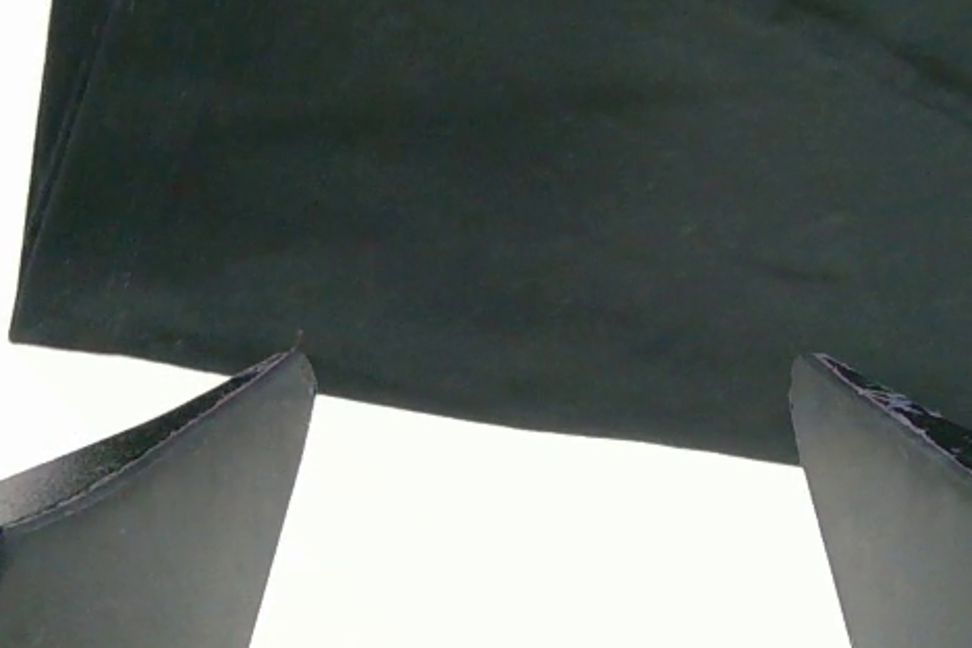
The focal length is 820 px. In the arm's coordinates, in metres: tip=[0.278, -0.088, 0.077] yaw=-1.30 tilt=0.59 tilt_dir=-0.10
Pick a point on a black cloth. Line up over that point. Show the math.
Black cloth: at (615, 117)
Where the gripper would land: (493, 264)
Error right in the image ≈ 0.032 m
Error up in the image ≈ 0.036 m
Image right, in the arm's axes = (cos(yaw), sin(yaw)) = (cos(-1.30), sin(-1.30)) = (0.267, -0.964)
Image up, in the arm's axes = (-sin(yaw), cos(yaw)) = (0.964, 0.267)
Move = error right * image right + error up * image up = 0.032 * (0.267, -0.964) + 0.036 * (0.964, 0.267) = (0.043, -0.021) m
Goal = tip + move = (0.278, -0.088) + (0.043, -0.021) = (0.321, -0.109) m
Length of the move = sqrt(0.043^2 + (-0.021)^2) = 0.048 m
Lined up to begin with (within 0.02 m)? 0.048 >= 0.02, so no
